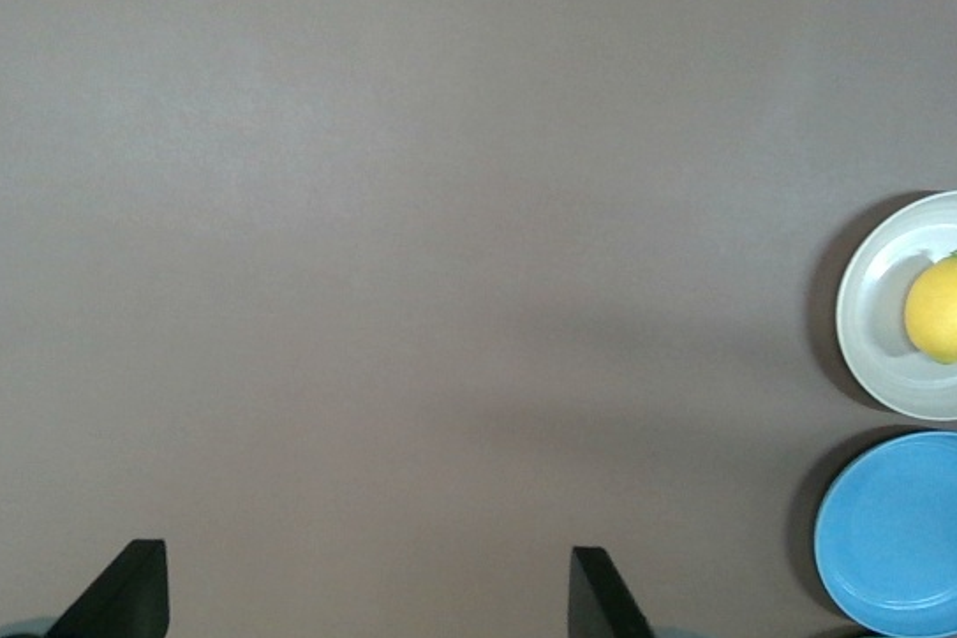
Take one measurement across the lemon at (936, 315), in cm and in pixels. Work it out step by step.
Real size ≈ 8.0 cm
Edges: (936, 263), (936, 360)
Size in the image = 360 − 263 = 97 px
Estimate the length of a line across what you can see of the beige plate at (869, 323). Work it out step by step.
Real size ≈ 18.0 cm
Edges: (903, 207), (903, 415)
Size in the image = 415 − 207 = 208 px
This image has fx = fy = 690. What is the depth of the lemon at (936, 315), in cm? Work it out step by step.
Distance from the camera = focal length × real size ÷ size in the image = 690 × 8.0 ÷ 97 = 56.9 cm
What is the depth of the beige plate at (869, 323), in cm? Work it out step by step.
Distance from the camera = focal length × real size ÷ size in the image = 690 × 18.0 ÷ 208 = 59.7 cm
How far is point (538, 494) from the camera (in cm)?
62.5
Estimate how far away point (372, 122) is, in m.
0.585
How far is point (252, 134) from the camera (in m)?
0.588
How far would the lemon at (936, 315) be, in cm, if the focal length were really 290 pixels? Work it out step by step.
Distance from the camera = focal length × real size ÷ size in the image = 290 × 8.0 ÷ 97 = 23.9 cm
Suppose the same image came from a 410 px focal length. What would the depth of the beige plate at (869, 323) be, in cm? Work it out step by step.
Distance from the camera = focal length × real size ÷ size in the image = 410 × 18.0 ÷ 208 = 35.5 cm
